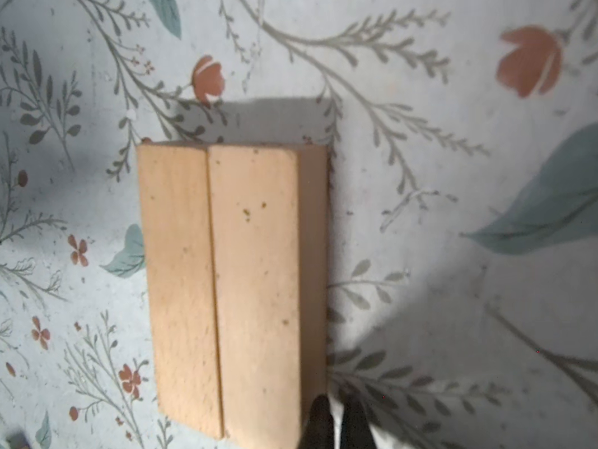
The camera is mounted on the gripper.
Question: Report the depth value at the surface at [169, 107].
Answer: Somewhere near 11.2 cm.

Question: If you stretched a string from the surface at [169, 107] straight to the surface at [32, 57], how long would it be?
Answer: Approximately 6.7 cm.

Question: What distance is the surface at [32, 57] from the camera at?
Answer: Roughly 14.0 cm from the viewpoint.

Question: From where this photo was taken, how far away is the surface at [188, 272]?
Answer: 10.1 cm, roughly.

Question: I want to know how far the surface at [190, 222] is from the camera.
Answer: Its depth is about 9.6 cm.

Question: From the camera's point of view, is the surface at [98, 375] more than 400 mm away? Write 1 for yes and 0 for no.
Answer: 0

